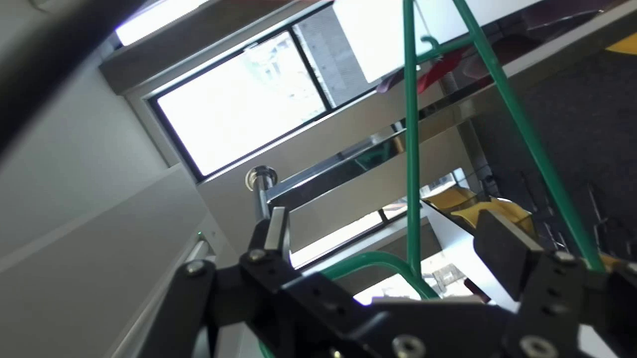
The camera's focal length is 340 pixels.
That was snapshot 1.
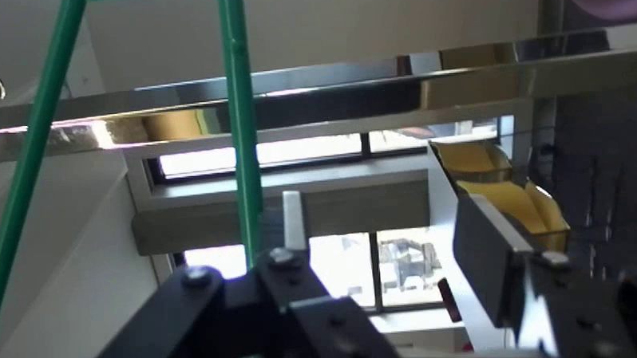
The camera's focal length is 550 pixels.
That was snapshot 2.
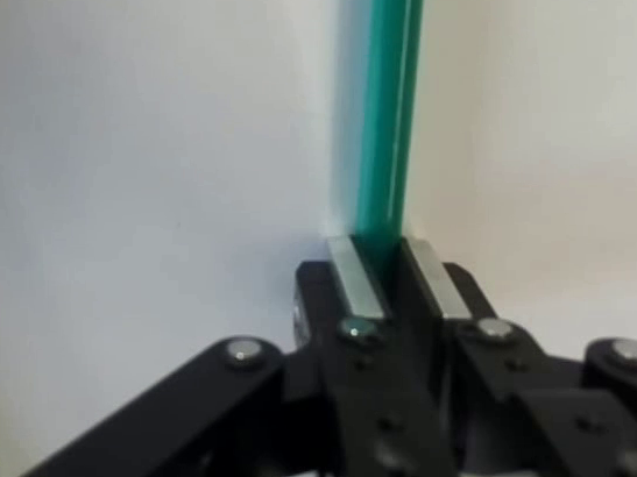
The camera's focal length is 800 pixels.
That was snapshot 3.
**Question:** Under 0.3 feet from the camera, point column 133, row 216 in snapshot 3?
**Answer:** no

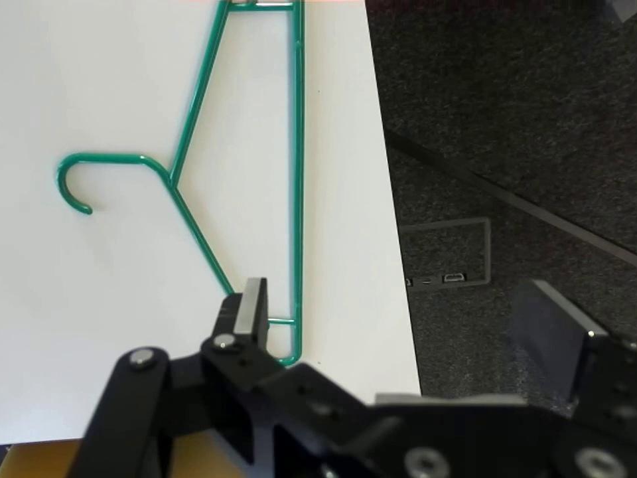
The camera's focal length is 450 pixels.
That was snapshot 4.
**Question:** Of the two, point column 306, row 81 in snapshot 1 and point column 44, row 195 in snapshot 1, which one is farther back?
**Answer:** point column 306, row 81 in snapshot 1

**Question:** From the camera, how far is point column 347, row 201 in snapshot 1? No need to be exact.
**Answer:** 12 feet

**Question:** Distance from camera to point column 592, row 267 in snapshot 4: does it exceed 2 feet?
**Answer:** yes

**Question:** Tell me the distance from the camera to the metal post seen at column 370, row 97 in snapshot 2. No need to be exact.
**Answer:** 1 foot

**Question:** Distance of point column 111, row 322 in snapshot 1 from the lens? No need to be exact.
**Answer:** 4 feet

